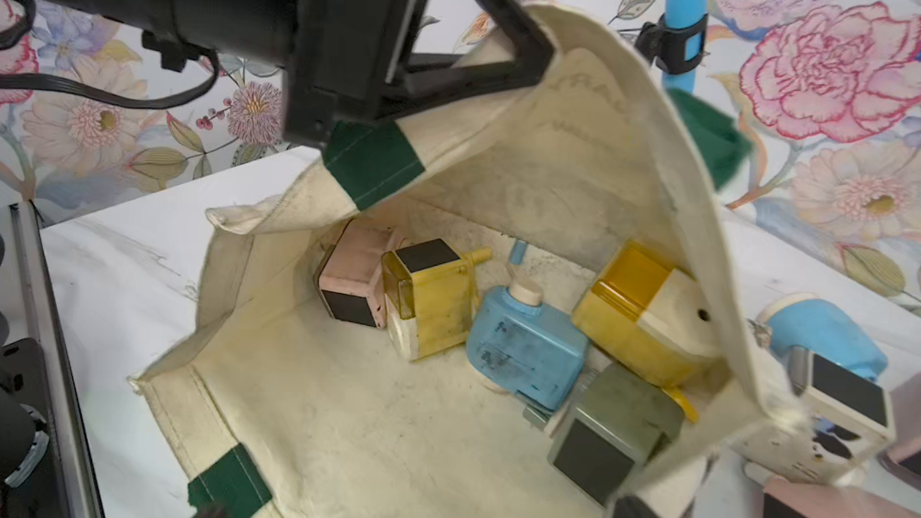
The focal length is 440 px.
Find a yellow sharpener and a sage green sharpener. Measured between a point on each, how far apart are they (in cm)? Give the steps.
Yellow sharpener: pixel (430, 274), depth ≈ 33.6 cm
Sage green sharpener: pixel (621, 421), depth ≈ 28.3 cm
Offset in the image plane ≈ 15.1 cm
Depth offset = 33.6 − 28.3 = 5.3 cm
Distance = √(offset in the image plane² + depth offset²) = √(15.1² + 5.3²) = 16.0 cm
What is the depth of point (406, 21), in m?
0.138
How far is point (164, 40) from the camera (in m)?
0.137
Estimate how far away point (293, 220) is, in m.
0.212
